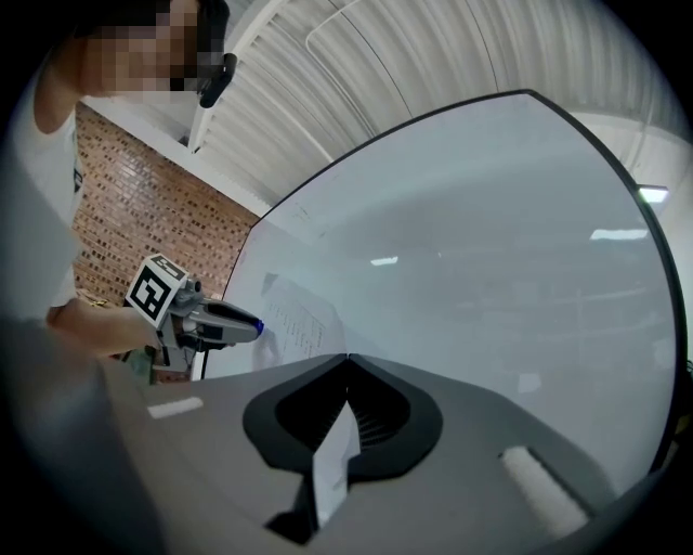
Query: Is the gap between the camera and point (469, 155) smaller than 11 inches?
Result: Yes.
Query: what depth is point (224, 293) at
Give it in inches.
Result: Around 28.0 inches.
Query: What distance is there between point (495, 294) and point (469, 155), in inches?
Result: Around 6.6 inches.
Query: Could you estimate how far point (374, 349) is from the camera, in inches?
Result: Around 5.9 inches.
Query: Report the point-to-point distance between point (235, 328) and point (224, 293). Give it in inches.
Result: Around 27.5 inches.
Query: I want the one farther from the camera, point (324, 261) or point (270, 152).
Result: Point (270, 152).
